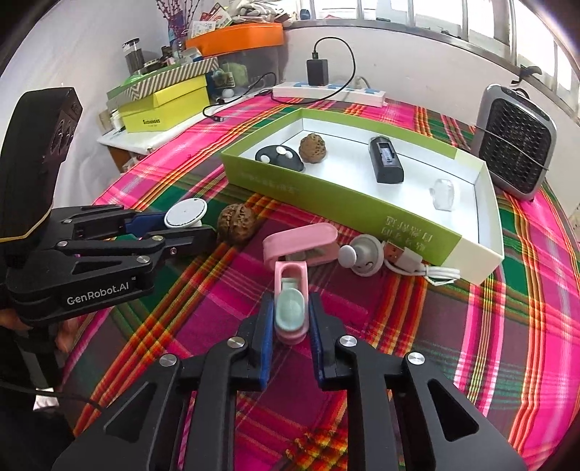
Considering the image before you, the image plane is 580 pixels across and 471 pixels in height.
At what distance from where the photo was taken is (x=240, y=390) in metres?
0.065

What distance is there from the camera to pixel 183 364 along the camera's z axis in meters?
0.068

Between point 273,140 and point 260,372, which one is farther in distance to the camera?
point 273,140

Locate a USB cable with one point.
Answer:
(411, 260)

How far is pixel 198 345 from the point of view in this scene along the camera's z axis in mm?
116

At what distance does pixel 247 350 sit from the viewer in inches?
2.99

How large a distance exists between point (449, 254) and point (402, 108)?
0.408 metres

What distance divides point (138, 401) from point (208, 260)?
0.386ft

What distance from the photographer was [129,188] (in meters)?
0.246

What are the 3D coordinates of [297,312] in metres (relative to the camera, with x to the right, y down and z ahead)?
(0.004, 0.034, 0.105)

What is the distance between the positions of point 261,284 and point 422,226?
0.355ft

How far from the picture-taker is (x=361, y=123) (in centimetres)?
22.6

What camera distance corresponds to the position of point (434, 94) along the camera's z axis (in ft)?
1.219

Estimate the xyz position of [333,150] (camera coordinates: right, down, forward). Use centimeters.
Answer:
(5.2, -10.5, 23.6)

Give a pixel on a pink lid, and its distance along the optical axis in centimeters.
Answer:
(301, 241), 13.0 centimeters

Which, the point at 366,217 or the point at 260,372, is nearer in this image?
the point at 260,372

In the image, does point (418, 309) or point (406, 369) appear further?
point (418, 309)

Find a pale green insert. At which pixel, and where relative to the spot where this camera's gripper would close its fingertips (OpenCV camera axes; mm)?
(290, 306), offset (0, -5, -23)

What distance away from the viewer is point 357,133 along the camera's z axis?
23.9cm
